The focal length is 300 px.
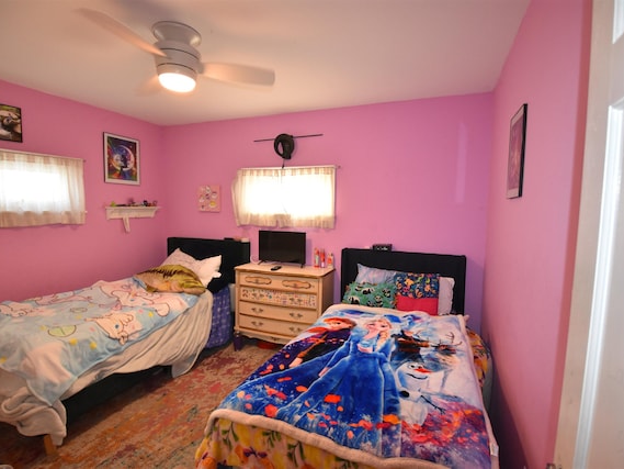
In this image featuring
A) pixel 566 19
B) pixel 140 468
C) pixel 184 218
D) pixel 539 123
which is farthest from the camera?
pixel 184 218

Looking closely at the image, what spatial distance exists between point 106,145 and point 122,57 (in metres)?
1.56

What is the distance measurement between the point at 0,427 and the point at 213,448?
1.92 m

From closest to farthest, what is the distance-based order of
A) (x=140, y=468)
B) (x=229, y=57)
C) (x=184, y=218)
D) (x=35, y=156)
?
(x=140, y=468) < (x=229, y=57) < (x=35, y=156) < (x=184, y=218)

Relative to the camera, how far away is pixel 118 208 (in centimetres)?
353

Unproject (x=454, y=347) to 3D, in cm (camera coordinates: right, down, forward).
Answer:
(90, 71, 182)

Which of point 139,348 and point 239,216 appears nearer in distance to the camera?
point 139,348

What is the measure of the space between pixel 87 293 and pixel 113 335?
93 centimetres

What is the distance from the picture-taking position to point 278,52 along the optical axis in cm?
205

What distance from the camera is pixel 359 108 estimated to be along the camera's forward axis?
3.08m

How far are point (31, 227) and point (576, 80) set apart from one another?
13.1ft

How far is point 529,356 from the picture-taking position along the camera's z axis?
50.6 inches

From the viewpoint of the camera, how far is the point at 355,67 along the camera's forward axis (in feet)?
7.36

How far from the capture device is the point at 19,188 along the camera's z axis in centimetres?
274

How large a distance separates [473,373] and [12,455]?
2793 mm

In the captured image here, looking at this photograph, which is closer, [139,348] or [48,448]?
[48,448]

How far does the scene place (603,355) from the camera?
46 centimetres

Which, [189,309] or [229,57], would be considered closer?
[229,57]

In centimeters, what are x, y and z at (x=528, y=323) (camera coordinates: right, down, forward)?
(100, 41, 132)

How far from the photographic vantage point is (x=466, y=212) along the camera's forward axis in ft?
9.04

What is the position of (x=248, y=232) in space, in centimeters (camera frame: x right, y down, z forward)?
(-78, -3, 373)

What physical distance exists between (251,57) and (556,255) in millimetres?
2170

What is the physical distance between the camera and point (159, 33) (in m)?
1.79
